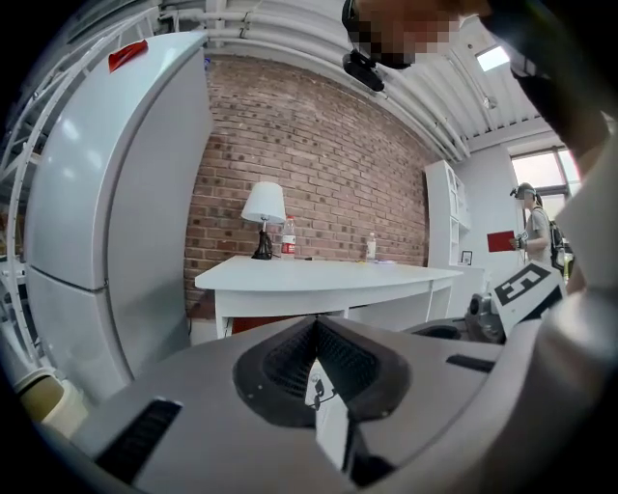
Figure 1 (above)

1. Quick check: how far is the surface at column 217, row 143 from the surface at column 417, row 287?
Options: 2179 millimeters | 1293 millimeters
1293 millimeters
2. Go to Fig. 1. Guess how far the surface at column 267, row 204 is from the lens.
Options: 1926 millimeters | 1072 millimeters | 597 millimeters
597 millimeters
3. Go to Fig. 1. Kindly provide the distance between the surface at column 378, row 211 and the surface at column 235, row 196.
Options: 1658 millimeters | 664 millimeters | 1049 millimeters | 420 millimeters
1049 millimeters
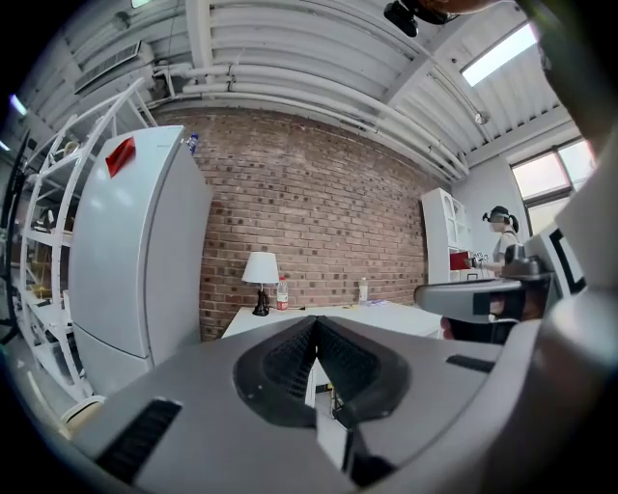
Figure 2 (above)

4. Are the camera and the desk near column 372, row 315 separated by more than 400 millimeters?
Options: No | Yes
Yes
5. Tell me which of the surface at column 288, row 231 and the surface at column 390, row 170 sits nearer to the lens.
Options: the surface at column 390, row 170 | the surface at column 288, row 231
the surface at column 288, row 231
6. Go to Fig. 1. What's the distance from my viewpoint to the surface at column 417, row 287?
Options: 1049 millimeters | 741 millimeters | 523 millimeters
523 millimeters
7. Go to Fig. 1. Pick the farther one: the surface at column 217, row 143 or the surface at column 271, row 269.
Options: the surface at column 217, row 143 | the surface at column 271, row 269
the surface at column 217, row 143
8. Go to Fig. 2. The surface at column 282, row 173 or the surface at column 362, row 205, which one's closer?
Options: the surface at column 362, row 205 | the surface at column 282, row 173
the surface at column 282, row 173
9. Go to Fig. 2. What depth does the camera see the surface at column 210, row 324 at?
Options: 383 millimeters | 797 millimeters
797 millimeters
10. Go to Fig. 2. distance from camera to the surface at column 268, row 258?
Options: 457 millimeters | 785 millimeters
785 millimeters
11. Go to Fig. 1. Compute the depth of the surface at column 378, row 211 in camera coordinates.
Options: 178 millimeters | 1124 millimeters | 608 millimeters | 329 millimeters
1124 millimeters
